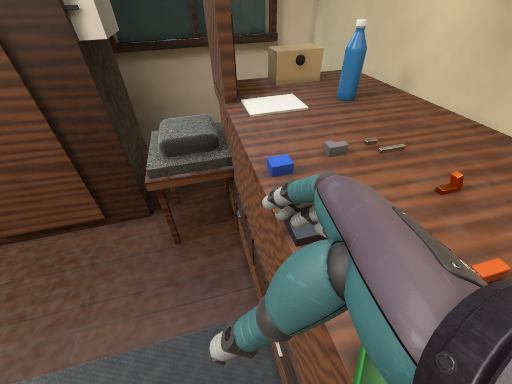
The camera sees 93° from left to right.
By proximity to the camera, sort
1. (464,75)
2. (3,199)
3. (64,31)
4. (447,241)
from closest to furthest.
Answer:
(447,241), (464,75), (64,31), (3,199)

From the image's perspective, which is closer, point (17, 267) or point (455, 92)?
point (455, 92)

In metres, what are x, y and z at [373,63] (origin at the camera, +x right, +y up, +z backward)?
(0.614, 0.671, -1.270)

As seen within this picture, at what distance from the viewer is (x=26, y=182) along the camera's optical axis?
121.9 centimetres

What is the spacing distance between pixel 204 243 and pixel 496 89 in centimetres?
138.9

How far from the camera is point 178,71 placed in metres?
1.703

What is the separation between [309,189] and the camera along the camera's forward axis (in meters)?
0.150

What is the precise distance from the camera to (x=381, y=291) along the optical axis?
7.2cm

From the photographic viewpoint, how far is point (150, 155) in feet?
3.778

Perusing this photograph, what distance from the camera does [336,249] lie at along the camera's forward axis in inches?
3.76

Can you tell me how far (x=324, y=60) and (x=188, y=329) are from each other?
1830 millimetres

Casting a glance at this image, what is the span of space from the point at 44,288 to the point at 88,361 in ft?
1.641

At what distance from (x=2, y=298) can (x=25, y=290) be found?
0.305ft

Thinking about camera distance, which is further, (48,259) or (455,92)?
(48,259)

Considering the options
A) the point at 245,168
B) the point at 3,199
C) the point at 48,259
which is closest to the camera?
the point at 245,168

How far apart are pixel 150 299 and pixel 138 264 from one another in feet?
0.766

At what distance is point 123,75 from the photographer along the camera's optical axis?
1.634 meters

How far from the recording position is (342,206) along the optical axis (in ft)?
0.349

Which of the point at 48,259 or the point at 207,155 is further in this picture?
the point at 48,259

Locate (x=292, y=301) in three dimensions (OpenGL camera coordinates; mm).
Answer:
(15, -45, -99)

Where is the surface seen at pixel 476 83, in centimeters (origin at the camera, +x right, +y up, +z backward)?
(75.3, 37.1, -83.0)

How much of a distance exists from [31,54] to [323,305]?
1.368m

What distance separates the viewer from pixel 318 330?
15.28 inches
